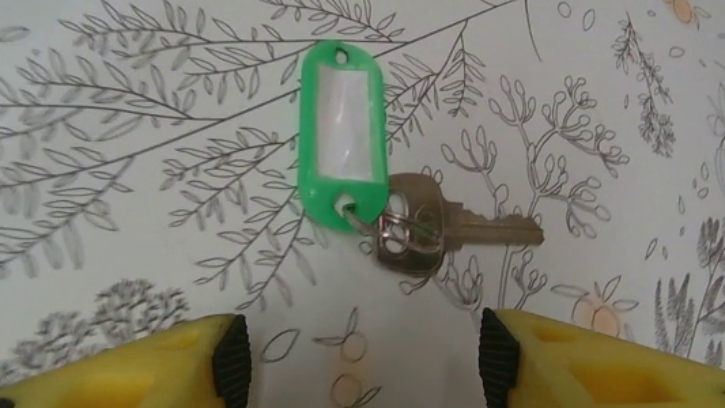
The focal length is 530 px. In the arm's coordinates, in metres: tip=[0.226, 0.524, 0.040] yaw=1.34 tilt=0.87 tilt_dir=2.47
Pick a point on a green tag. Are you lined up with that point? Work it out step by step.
Green tag: at (342, 155)
Where the gripper would land if lowered straight down: (314, 335)
Error right in the image ≈ 0.006 m
Error up in the image ≈ 0.040 m
Image right, in the arm's axes = (cos(yaw), sin(yaw)) = (cos(1.34), sin(1.34)) = (0.229, 0.973)
Image up, in the arm's axes = (-sin(yaw), cos(yaw)) = (-0.973, 0.229)
Move = error right × image right + error up × image up = 0.006 × (0.229, 0.973) + 0.040 × (-0.973, 0.229) = (-0.038, 0.015) m
Target = tip + move = (0.226, 0.524) + (-0.038, 0.015) = (0.188, 0.539) m
Length of the move = √((-0.038)² + 0.015²) = 0.041 m
Lined up (within 0.02 m)? 0.041 ≥ 0.02, so no
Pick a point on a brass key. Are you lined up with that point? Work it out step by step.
Brass key: at (414, 241)
Where the gripper would land if lowered straight down: (314, 335)
Error right in the image ≈ 0.024 m
Error up in the image ≈ 0.021 m
Image right, in the arm's axes = (cos(yaw), sin(yaw)) = (cos(1.34), sin(1.34)) = (0.229, 0.973)
Image up, in the arm's axes = (-sin(yaw), cos(yaw)) = (-0.973, 0.229)
Move = error right × image right + error up × image up = 0.024 × (0.229, 0.973) + 0.021 × (-0.973, 0.229) = (-0.015, 0.028) m
Target = tip + move = (0.226, 0.524) + (-0.015, 0.028) = (0.211, 0.552) m
Length of the move = √((-0.015)² + 0.028²) = 0.032 m
Lined up (within 0.02 m)? 0.032 ≥ 0.02, so no
